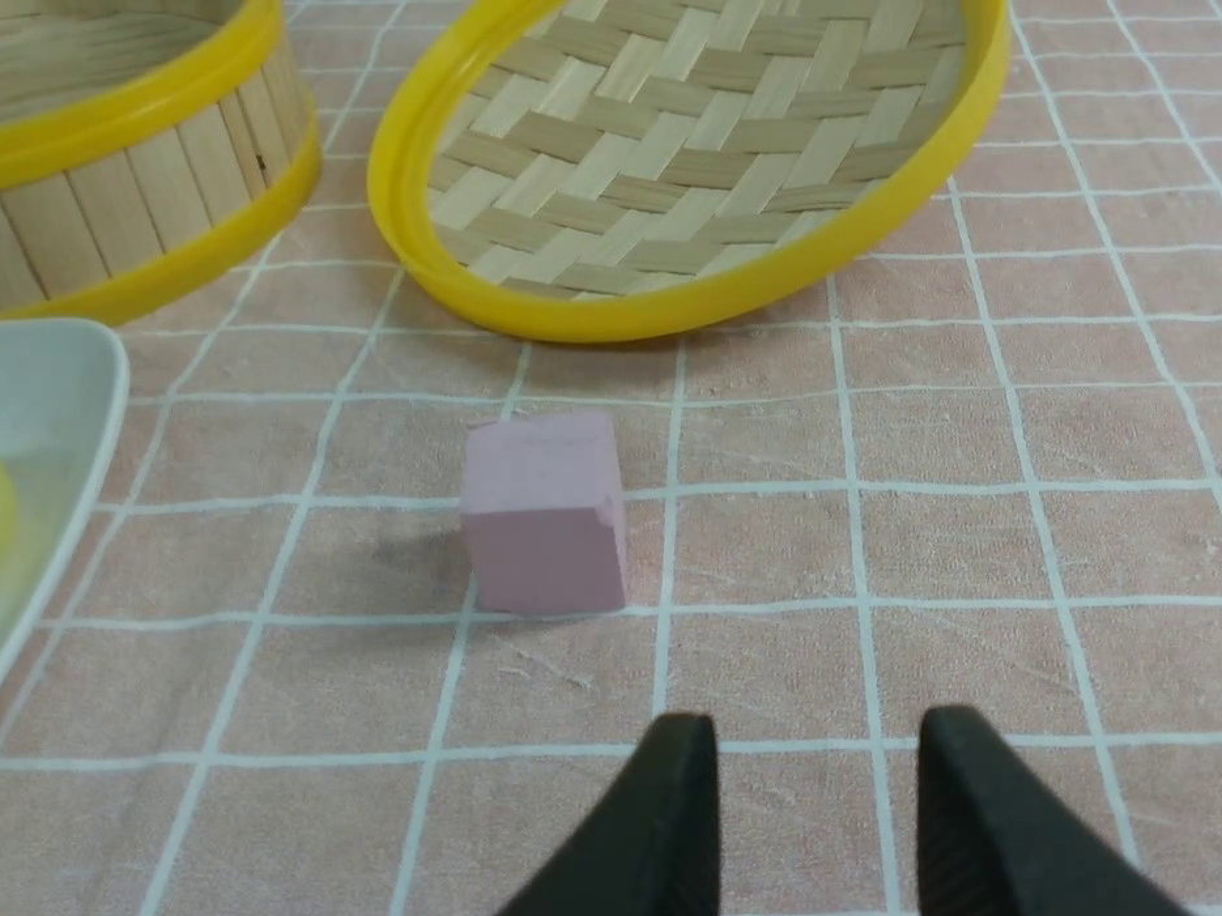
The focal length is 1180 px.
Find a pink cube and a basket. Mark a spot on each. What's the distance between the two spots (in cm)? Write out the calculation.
Pink cube: at (540, 461), depth ≈ 27.5 cm
Basket: at (651, 154), depth ≈ 42.1 cm
Difference in the image plane ≈ 11.4 cm
Depth difference = 42.1 - 27.5 = 14.6 cm
Distance = sqrt(difference in the image plane^2 + depth difference^2) = sqrt(11.4^2 + 14.6^2) = 18.5 cm
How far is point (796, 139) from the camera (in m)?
0.406
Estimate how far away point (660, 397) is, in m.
0.348
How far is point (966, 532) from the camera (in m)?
0.306
